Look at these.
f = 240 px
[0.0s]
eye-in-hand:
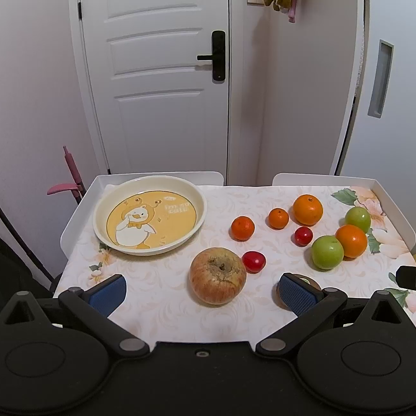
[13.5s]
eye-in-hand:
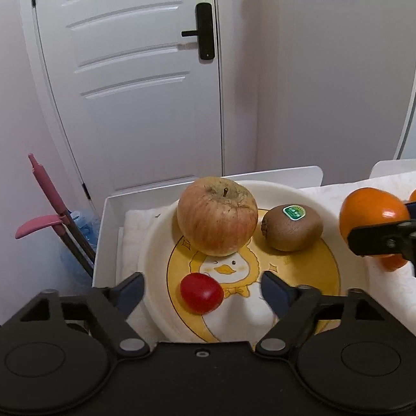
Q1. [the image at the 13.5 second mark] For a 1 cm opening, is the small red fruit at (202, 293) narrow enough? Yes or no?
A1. no

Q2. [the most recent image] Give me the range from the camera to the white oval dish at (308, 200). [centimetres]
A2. 23.8 cm

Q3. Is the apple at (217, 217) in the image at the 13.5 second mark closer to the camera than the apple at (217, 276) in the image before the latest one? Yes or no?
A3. yes

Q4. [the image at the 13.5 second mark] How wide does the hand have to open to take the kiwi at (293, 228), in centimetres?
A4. 4.5 cm

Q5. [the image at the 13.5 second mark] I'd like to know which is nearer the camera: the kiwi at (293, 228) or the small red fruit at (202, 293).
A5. the small red fruit

